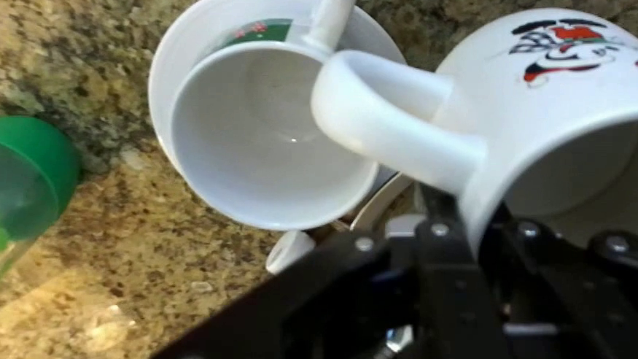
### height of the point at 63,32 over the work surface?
Roughly 0.0 in.

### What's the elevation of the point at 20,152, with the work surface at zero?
Roughly 2.0 in.

